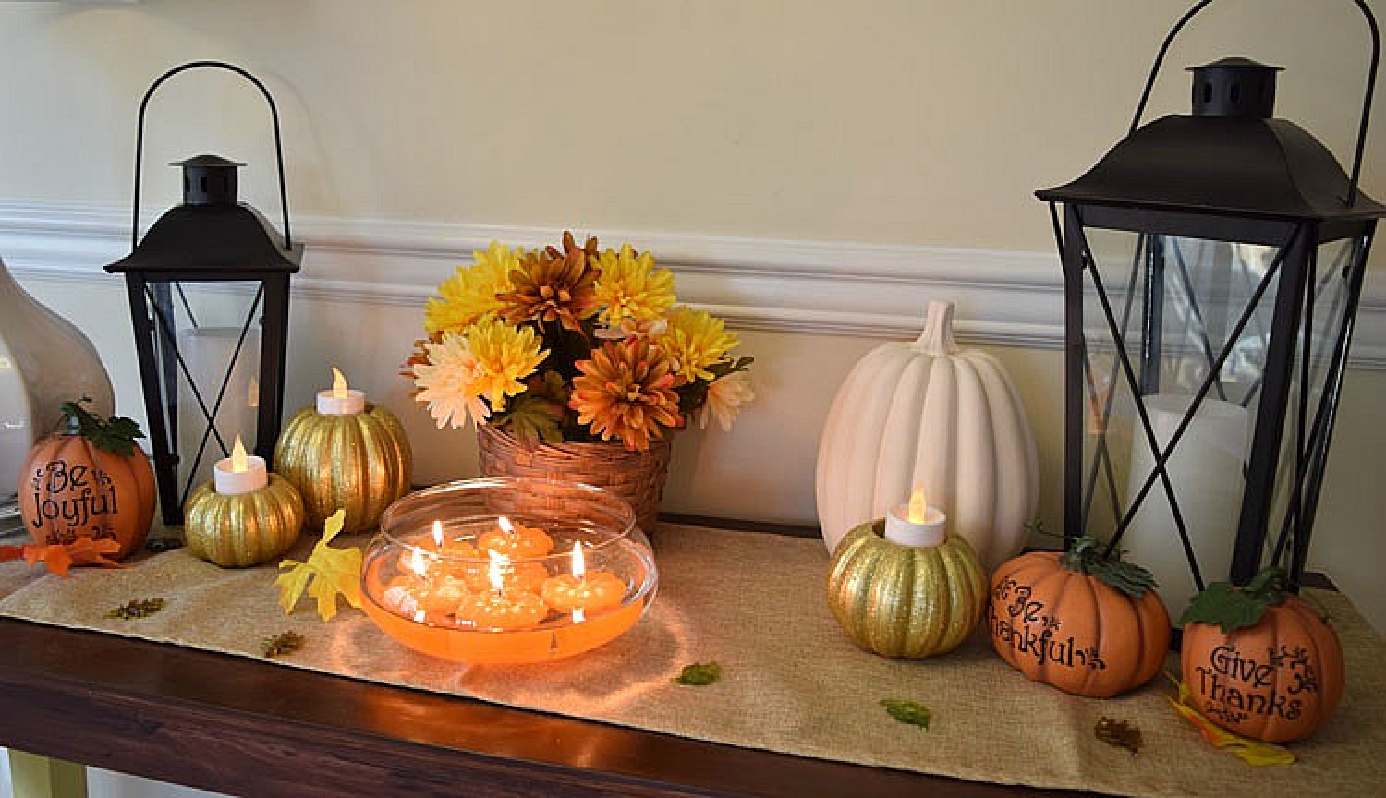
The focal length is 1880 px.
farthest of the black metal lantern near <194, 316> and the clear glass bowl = The black metal lantern
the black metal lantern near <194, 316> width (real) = 12 cm
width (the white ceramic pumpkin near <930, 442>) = 16 cm
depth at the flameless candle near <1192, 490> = 127 cm
